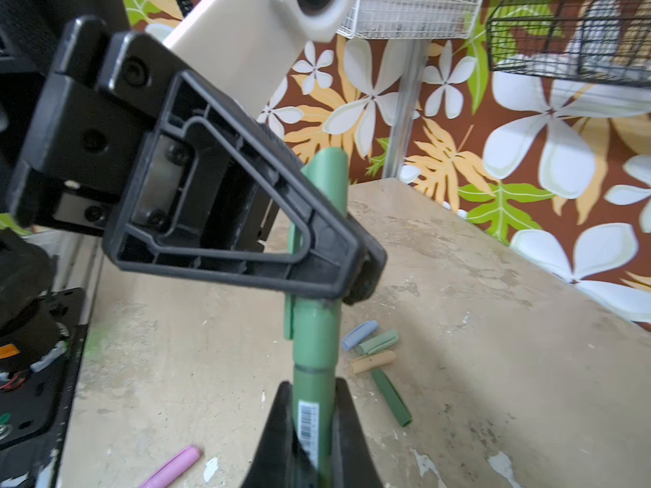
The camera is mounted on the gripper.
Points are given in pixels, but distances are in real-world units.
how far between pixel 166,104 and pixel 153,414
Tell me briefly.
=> About 12.3 inches, straight-line.
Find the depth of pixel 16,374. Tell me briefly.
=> Close to 10.8 inches.
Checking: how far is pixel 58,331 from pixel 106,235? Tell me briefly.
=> Somewhere around 13.7 inches.
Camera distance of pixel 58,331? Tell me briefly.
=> Around 12.2 inches.
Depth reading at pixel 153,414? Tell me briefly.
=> Roughly 10.8 inches.
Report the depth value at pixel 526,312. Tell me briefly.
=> Estimated at 17.0 inches.
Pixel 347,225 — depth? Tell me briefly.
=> 2.7 inches from the camera.
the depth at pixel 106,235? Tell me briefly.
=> Roughly 3.6 inches.
